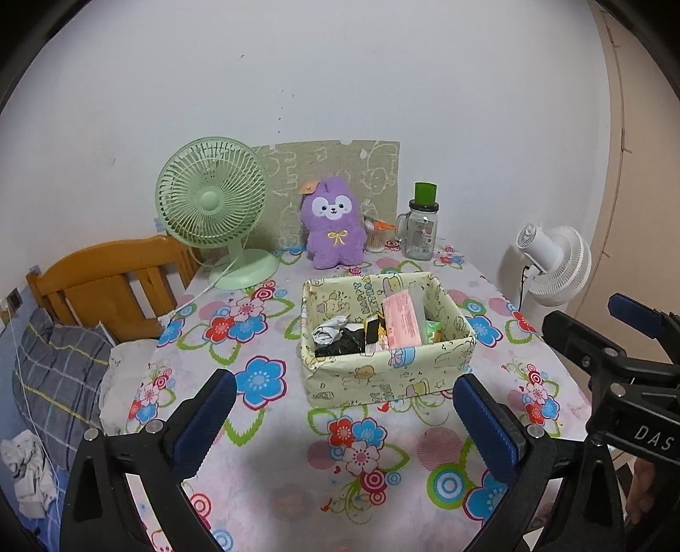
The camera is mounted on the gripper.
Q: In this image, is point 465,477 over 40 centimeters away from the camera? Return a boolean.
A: False
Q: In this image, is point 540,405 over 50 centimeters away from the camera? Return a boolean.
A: False
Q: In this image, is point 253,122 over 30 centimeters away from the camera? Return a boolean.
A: True
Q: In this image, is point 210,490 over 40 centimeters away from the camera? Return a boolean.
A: False
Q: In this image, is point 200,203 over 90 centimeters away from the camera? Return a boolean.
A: False
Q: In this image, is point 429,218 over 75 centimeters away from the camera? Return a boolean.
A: False
